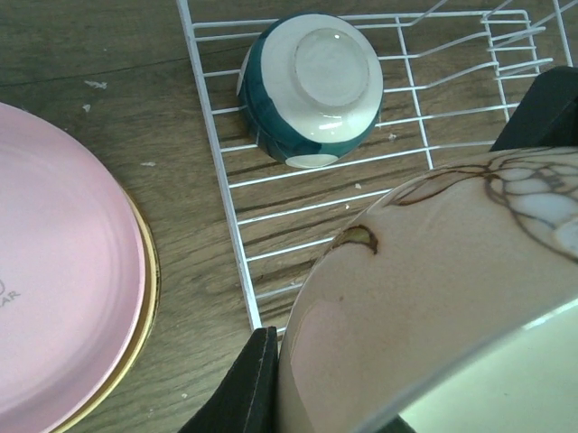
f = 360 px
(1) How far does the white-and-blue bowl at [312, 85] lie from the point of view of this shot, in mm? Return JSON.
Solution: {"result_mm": 235}
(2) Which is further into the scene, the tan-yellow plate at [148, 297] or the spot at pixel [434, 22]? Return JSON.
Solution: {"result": "spot at pixel [434, 22]"}
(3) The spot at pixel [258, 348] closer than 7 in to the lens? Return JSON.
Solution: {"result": true}
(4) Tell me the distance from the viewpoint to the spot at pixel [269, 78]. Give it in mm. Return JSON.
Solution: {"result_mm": 233}
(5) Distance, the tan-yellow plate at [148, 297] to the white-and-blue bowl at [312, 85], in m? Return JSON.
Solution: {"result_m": 0.177}
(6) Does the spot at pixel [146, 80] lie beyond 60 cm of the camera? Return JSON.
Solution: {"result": false}
